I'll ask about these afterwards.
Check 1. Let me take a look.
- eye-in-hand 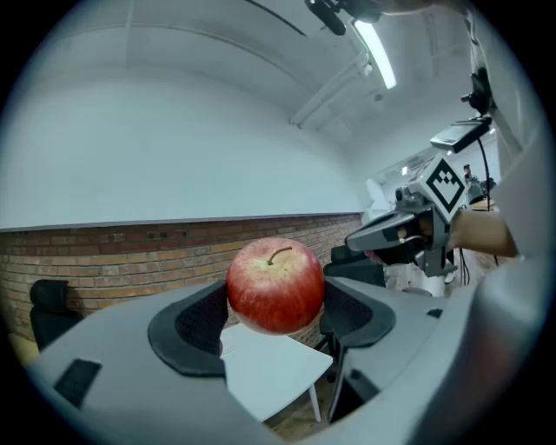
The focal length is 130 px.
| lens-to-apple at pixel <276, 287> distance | 6.7 centimeters. |
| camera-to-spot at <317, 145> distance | 187.3 centimeters. |
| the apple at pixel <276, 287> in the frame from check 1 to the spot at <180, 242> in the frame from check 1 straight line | 79.5 centimeters. |
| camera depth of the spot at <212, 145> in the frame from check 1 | 76.7 centimeters. |
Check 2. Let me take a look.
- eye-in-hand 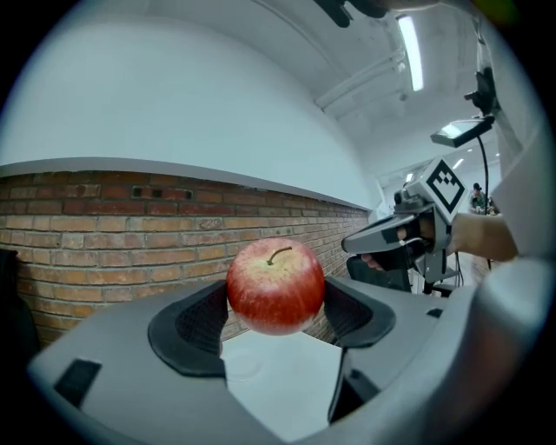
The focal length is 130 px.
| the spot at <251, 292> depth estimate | 6.7 centimeters. |
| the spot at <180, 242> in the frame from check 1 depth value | 64.1 centimeters. |
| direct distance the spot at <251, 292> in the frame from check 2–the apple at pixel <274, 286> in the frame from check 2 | 1.4 centimeters. |
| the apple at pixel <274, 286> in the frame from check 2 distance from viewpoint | 6.6 centimeters. |
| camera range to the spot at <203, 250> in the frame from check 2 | 45.0 centimeters. |
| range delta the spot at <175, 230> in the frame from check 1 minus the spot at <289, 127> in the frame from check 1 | -87.2 centimeters. |
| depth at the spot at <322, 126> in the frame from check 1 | 208.0 centimeters. |
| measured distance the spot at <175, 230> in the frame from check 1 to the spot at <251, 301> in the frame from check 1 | 80.1 centimeters. |
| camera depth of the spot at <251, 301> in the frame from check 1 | 6.6 centimeters. |
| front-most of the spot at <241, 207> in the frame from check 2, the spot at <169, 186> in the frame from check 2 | The spot at <169, 186> in the frame from check 2. |
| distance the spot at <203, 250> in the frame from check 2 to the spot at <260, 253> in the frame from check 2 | 46.2 centimeters. |
